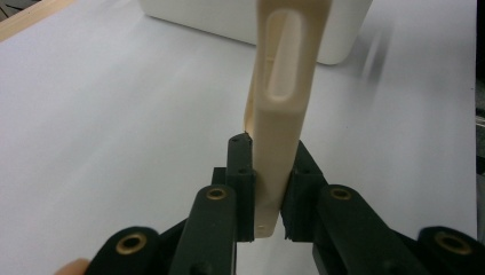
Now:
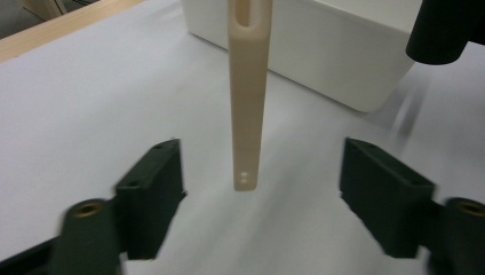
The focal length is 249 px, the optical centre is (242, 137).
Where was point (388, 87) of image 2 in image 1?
[350, 32]
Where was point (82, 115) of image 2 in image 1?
[45, 113]
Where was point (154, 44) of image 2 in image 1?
[111, 31]
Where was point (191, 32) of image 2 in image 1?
[148, 15]
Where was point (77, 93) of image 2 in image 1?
[35, 93]
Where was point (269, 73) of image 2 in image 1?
[233, 42]
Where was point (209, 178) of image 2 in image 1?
[186, 152]
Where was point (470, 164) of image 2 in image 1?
[439, 97]
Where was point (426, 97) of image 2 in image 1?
[391, 41]
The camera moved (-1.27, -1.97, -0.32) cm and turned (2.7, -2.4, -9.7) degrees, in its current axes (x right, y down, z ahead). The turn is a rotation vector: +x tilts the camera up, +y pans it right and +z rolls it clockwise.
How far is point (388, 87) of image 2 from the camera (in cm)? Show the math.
Same point in image 1: (350, 32)
Lens distortion: small
Without the rotation = (350, 32) rotated by (-2.7, 2.4, 9.7) degrees = (376, 64)
Disparity in y = 64 - 87 = -23 px
Pixels from centre = 64 - 137 = -73 px
Depth = (focal length * move down - pixels from centre * move ahead) / disparity = (249 * (-1.97) - (-73) * (-0.32)) / (-23) = (-490.53 - 23.36) / (-23) = -513.89 / (-23) = 22.3 cm
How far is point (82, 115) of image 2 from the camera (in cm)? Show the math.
Same point in image 1: (45, 113)
Lens distortion: small
Without the rotation = (45, 113) rotated by (-2.7, 2.4, 9.7) degrees = (68, 95)
Disparity in y = 95 - 115 = -20 px
Pixels from centre = 95 - 137 = -42 px
Depth = (focal length * move down - pixels from centre * move ahead) / disparity = (249 * (-1.97) - (-42) * (-0.32)) / (-20) = (-490.53 - 13.44) / (-20) = -503.97 / (-20) = 25.2 cm
